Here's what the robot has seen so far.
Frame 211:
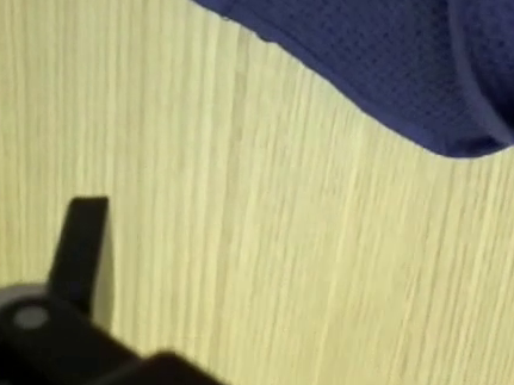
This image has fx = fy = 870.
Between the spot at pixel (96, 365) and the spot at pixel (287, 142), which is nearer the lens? spot at pixel (96, 365)
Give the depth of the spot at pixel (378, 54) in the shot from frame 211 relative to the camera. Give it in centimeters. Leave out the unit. 28.4
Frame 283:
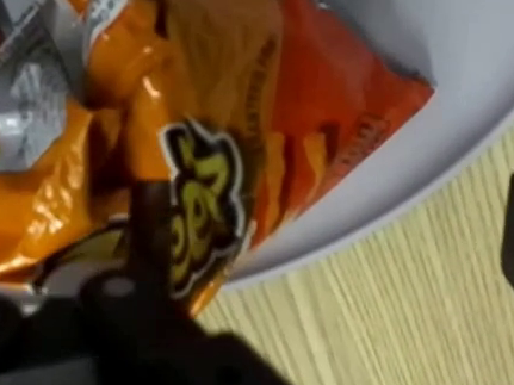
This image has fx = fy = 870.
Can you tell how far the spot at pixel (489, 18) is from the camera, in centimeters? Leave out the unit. 21.2
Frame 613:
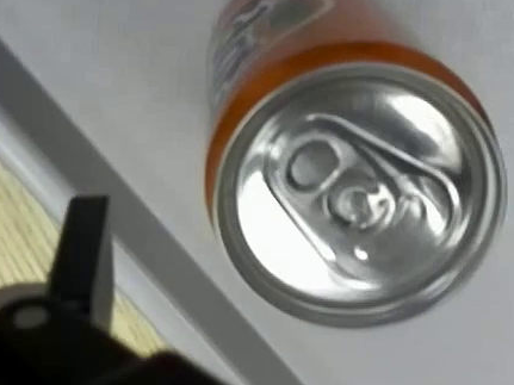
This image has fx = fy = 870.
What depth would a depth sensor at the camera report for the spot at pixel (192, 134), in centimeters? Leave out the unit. 26.6
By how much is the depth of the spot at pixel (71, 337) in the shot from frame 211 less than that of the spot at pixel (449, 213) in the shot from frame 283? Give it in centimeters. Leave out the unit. 15.9
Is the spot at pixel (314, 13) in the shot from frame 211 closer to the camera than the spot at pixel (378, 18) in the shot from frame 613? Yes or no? No.
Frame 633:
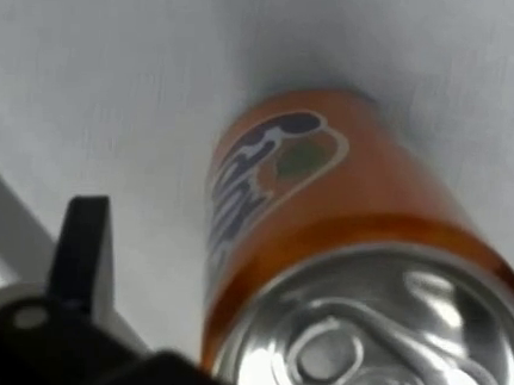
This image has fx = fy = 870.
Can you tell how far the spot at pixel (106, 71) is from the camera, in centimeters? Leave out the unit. 22.6
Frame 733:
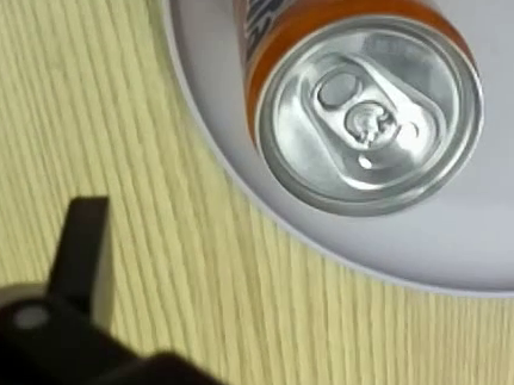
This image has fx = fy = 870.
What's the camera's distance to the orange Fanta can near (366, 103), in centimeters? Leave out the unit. 20.6
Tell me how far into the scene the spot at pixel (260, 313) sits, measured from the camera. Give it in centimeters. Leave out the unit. 37.1
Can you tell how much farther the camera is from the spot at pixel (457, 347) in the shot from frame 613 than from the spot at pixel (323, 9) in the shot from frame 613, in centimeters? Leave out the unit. 11.0
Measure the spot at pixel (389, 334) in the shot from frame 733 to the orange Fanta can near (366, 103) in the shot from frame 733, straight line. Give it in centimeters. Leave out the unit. 19.7
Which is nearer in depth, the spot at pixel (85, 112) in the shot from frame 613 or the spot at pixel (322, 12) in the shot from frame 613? spot at pixel (322, 12) in the shot from frame 613
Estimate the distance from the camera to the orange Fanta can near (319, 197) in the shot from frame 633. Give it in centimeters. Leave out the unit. 15.1
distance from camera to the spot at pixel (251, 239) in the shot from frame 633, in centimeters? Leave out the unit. 15.0
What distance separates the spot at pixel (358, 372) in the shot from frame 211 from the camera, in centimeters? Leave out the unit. 39.6
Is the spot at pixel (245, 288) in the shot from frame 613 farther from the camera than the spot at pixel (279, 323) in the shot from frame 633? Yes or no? Yes.
